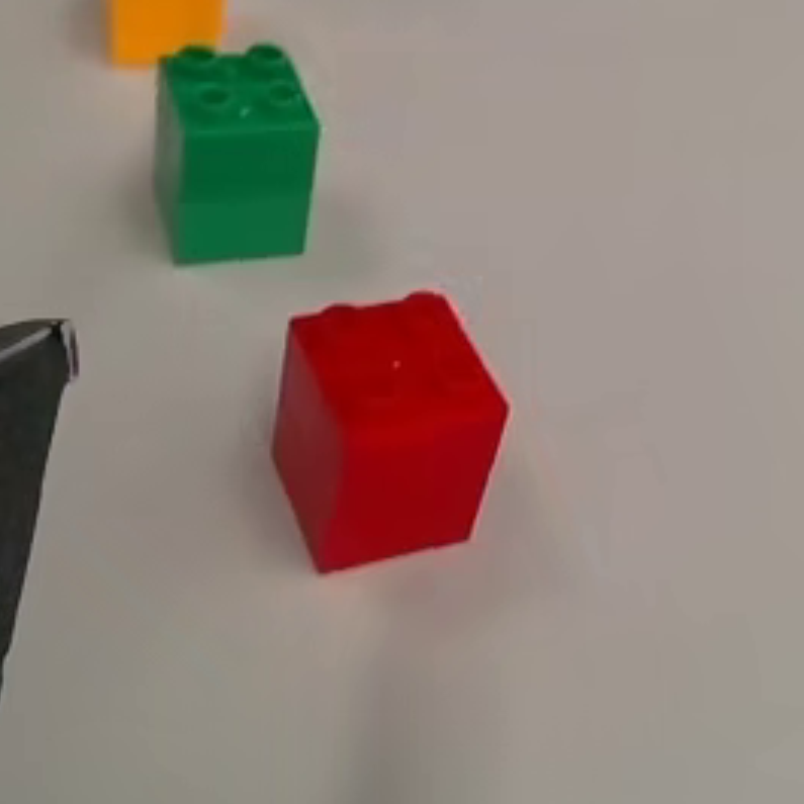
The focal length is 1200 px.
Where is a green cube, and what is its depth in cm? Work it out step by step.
Position in the image: (235, 110)
Edge pixels: (236, 56), (236, 259)
Size in pixels = 259 - 56 = 203 px
Real size ≈ 4.6 cm
Distance = focal length · real size / size in pixels = 1200 · 4.6 / 203 = 27.2 cm
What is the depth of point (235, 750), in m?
0.192
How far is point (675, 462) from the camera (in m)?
0.254
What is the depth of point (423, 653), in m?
0.211
